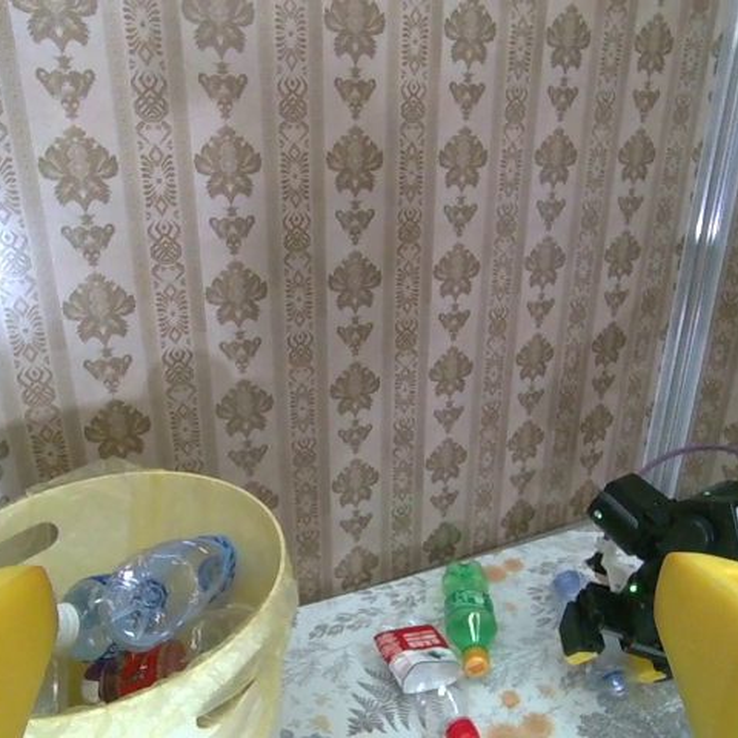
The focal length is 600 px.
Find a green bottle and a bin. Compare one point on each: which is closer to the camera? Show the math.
Green bottle: at (468, 608), depth ≈ 71.7 cm
Bin: at (89, 523), depth ≈ 54.7 cm
Comparison: 54.7 < 71.7
Closer: bin
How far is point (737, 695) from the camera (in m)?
0.076
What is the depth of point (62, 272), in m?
0.577
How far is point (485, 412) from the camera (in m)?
0.850
